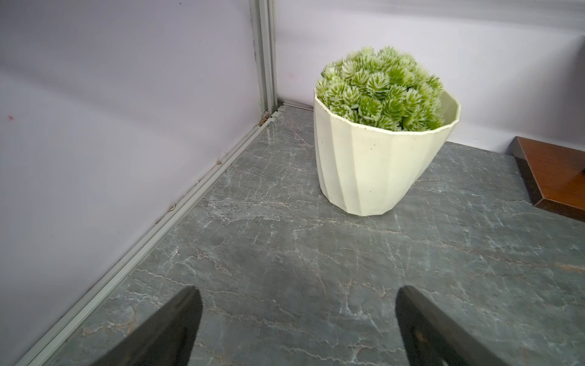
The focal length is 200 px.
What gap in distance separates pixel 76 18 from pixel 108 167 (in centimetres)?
12.4

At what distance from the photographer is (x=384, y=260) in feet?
0.71

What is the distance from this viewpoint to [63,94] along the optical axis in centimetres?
17.5

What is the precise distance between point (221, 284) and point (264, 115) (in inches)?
14.26

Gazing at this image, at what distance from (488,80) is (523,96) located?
5.5cm

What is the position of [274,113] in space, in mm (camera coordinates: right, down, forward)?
(-43, -133, 439)

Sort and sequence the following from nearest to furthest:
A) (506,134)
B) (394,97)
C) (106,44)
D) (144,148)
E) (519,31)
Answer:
(394,97)
(106,44)
(144,148)
(519,31)
(506,134)

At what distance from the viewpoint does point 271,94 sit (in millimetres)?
455

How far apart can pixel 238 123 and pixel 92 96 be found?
0.23m

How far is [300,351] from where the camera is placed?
16.5 centimetres

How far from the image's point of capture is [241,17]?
0.34 metres

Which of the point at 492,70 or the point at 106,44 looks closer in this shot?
the point at 106,44

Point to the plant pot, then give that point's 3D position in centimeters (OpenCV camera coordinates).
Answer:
(363, 164), at (6.1, -1.3, 18.3)

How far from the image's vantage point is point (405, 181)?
0.20m

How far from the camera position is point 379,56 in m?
0.18

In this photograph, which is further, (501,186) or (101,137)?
(501,186)

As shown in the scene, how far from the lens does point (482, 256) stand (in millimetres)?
219

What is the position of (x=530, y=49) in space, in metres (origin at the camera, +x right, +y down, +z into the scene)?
(0.327, -0.169, 0.284)
